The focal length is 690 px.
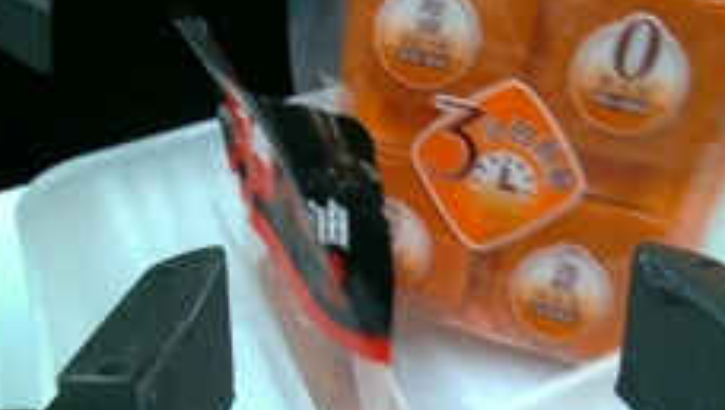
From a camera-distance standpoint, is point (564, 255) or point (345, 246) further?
point (564, 255)

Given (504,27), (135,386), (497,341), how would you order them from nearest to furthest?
(135,386)
(504,27)
(497,341)

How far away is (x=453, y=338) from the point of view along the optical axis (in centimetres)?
28.9

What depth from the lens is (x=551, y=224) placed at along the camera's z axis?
243mm

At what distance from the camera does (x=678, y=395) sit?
8.7cm

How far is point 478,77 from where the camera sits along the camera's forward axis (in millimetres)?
237

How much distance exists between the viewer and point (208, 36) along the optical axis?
0.213 metres

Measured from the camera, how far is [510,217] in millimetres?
246

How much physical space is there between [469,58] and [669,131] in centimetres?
6.9

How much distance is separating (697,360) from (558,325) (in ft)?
0.571

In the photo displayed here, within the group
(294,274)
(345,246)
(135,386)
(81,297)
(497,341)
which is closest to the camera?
(135,386)

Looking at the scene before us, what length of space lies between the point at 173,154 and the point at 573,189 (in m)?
0.149

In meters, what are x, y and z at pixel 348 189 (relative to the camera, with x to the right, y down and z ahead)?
(-0.003, -0.004, 0.165)

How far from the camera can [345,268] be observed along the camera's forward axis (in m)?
0.169

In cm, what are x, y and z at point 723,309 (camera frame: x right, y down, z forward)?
(4.2, 1.2, 7.9)

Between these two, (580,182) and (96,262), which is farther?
(96,262)

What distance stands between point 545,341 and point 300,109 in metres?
0.142

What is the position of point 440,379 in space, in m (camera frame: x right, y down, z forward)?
(0.032, 0.071, 0.275)

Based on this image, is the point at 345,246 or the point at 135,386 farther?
the point at 345,246

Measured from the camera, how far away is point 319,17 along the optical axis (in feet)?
0.825

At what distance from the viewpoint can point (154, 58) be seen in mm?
1120

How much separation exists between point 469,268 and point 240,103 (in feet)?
0.336

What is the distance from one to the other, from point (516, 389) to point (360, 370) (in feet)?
0.349
